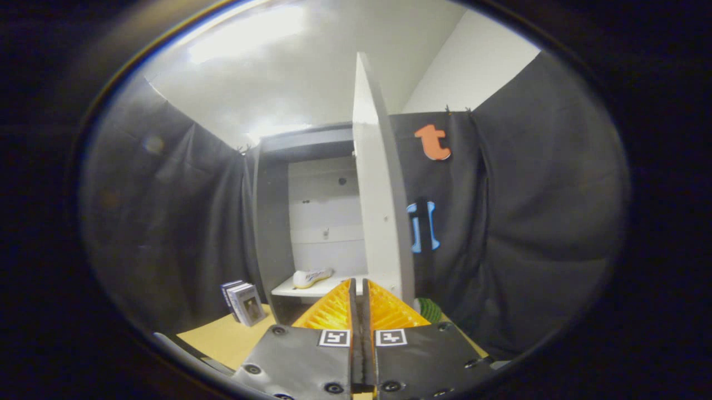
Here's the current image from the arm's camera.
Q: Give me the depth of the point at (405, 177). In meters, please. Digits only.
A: 0.897
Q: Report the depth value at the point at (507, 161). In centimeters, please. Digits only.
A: 65.0
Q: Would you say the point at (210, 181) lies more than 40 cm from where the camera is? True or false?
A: true
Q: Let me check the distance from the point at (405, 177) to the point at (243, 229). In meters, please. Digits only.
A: 1.139
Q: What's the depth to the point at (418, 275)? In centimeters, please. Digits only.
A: 84.3
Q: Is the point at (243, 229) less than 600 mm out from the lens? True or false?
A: false
